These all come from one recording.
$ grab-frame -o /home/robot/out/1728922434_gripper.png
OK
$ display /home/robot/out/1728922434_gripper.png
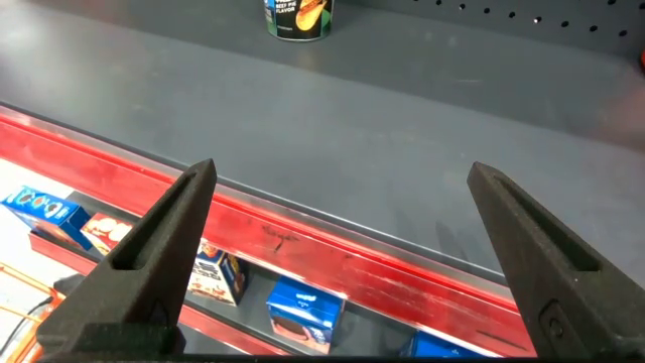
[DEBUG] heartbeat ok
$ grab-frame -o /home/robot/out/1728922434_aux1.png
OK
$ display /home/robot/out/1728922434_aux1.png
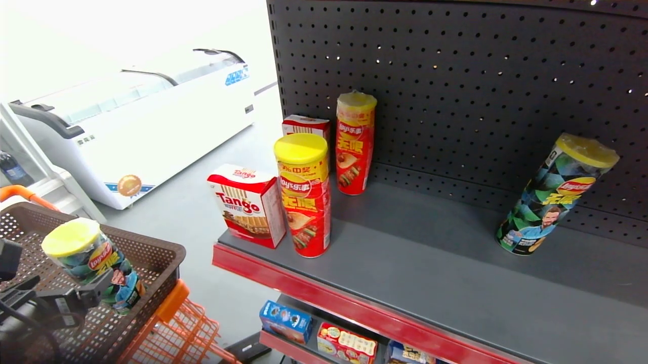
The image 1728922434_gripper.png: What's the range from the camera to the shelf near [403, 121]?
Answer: 23.9cm
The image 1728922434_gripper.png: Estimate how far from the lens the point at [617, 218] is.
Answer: 18.9cm
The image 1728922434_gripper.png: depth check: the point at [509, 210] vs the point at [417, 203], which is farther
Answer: the point at [417, 203]
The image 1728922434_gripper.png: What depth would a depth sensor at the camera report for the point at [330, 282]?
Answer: 19.5cm
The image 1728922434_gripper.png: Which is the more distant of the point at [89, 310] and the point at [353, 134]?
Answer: the point at [353, 134]
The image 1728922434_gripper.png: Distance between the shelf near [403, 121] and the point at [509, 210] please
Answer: 15.0cm
